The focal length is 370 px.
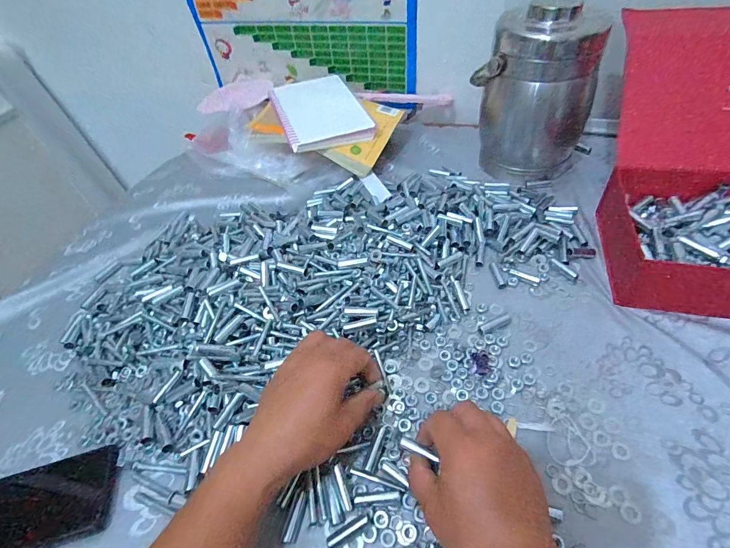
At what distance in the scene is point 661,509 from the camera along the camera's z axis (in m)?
0.30

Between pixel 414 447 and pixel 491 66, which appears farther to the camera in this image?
pixel 491 66

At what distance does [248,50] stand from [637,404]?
920 mm

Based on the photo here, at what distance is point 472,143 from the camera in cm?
71.1

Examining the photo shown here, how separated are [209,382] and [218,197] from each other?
1.284ft

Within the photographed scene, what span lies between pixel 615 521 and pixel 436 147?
2.043ft

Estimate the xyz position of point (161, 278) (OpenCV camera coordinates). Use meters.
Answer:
(-0.279, 0.005, 0.524)

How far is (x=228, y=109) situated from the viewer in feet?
2.50

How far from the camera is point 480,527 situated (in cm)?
25.0

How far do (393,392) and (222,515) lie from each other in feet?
0.61

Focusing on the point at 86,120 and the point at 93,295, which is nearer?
the point at 93,295

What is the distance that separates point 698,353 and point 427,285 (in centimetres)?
29.2

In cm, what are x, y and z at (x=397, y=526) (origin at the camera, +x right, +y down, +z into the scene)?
(2.8, 21.1, 31.3)

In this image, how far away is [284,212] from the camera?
1.997 ft

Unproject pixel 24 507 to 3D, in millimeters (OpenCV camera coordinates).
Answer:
(-320, 220, 362)

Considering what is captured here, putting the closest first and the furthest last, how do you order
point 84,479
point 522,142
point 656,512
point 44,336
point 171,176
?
point 656,512 → point 84,479 → point 44,336 → point 522,142 → point 171,176

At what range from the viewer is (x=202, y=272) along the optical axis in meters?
0.51

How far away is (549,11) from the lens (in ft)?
1.59

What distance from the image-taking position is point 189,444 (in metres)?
0.38

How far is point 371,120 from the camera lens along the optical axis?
64.1 centimetres

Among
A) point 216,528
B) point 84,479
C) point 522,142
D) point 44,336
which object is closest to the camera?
point 216,528

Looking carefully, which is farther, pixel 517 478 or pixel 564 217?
pixel 564 217

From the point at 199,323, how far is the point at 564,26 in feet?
1.97
